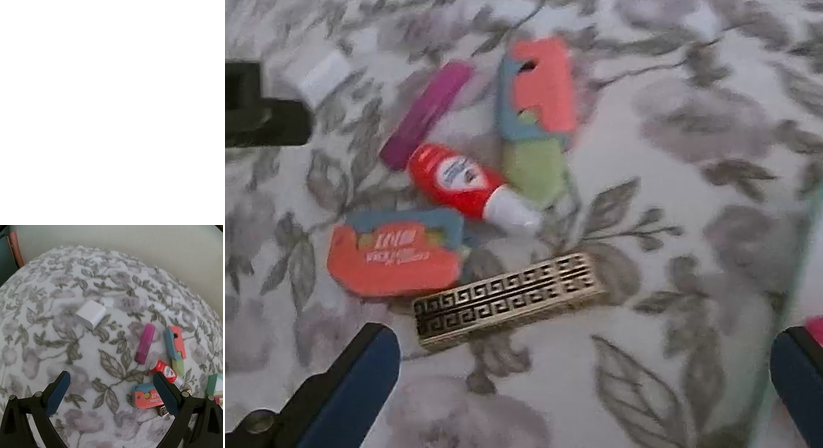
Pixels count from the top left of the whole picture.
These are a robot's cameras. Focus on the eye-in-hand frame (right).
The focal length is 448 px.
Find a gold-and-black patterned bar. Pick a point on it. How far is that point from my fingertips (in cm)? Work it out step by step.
Where the fingertips would meet: pixel (585, 318), depth: about 12.9 cm
Gold-and-black patterned bar: pixel (512, 299), depth: about 17.5 cm
Ahead = object depth - fingertip depth = 17.5 - 12.9 = 4.6 cm
Right of the fingertips: about -2.9 cm
Down from the fingertips: about 0.5 cm
Distance = sqrt(ahead^2 + right^2 + down^2) = sqrt(4.6^2 + (-2.9)^2 + 0.5^2) = 5.5 cm
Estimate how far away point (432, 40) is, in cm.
29.5
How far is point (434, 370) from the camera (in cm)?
17.6
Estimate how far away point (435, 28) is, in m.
0.293
